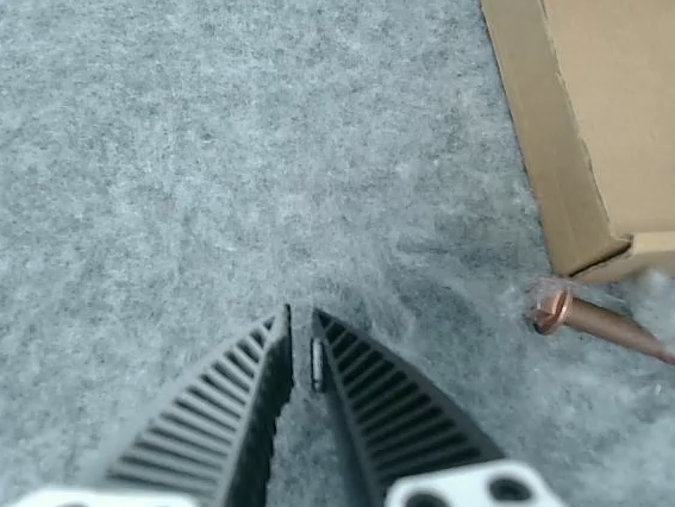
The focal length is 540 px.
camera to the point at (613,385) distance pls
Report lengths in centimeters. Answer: The depth is 16.3 cm.
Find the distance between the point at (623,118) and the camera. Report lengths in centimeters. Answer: Estimated at 20.1 cm.
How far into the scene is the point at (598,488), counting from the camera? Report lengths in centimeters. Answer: I'd say 15.2 cm.
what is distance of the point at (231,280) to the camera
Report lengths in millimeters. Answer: I'd say 172 mm.
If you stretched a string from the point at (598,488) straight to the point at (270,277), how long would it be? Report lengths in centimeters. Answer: Roughly 11.5 cm.
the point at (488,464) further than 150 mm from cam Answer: Nope.
